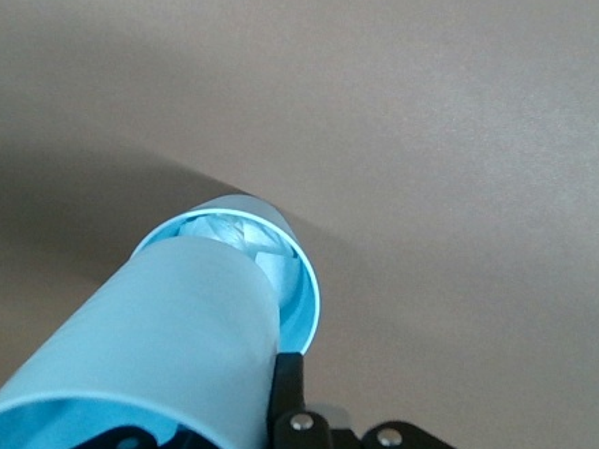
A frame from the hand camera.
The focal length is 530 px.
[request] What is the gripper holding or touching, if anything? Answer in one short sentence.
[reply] The gripper is holding a light blue, cup-like object.
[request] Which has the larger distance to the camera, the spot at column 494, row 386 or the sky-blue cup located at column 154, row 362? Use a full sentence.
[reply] Of the spot at column 494, row 386 and the sky-blue cup located at column 154, row 362, the one farther from the camera is the spot at column 494, row 386.
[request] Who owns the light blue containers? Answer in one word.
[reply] Unknown
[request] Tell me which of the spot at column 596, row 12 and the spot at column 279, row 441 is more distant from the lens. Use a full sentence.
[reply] Comparing the spot at column 279, row 441 and the spot at column 596, row 12, the more distant object is the spot at column 596, row 12.
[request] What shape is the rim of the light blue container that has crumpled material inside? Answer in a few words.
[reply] Round, like a ring
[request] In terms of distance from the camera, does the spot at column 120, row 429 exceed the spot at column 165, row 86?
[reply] Nope
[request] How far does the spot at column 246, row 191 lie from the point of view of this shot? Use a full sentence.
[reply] The spot at column 246, row 191 sits 11 inches from the camera.
